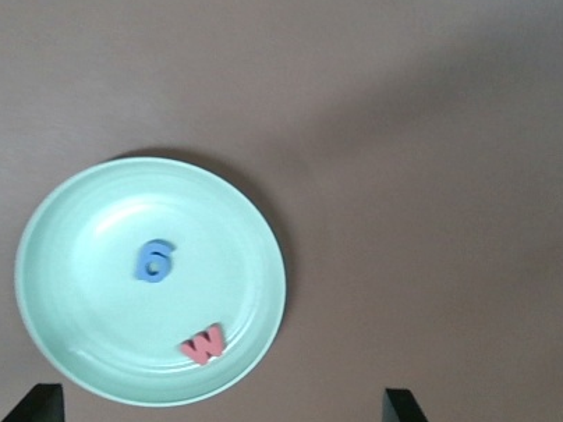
**Question:** If the camera pans steadily, which direction, left or right, makes the green plate @ <145, 252> drop out of view soonest?
**Answer:** right

**Question:** If the hand sits mid-frame, which side of it, right or left, has less room to spare because of the green plate @ <145, 252>?
**Answer:** left

